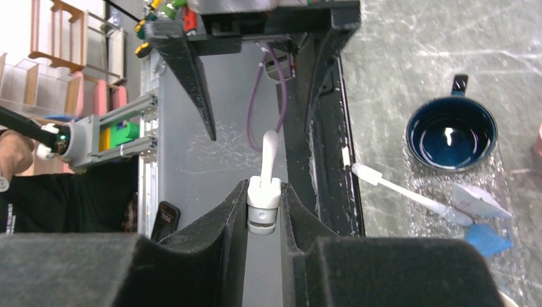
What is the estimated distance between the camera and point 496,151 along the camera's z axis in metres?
0.359

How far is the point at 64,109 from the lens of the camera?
208.8 centimetres

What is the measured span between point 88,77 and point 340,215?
2478 millimetres

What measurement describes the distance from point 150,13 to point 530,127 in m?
0.933

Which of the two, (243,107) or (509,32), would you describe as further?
(243,107)

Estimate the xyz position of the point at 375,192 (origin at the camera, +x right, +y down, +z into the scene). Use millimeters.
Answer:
(156, 63, 433)

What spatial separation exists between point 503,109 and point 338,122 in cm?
22.6

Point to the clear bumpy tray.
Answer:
(497, 175)

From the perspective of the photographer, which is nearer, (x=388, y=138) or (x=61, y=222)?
(x=388, y=138)

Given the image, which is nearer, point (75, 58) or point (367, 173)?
point (367, 173)

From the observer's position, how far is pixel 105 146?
2.862 feet

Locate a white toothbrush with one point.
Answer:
(268,150)

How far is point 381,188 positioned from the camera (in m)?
0.429

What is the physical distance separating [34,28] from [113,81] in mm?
599

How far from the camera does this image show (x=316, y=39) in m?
0.212

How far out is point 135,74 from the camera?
2.316 m

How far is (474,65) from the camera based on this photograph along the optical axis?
0.386 meters

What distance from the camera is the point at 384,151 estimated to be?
435mm

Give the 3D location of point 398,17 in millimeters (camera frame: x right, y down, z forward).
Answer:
(201, -220, 451)
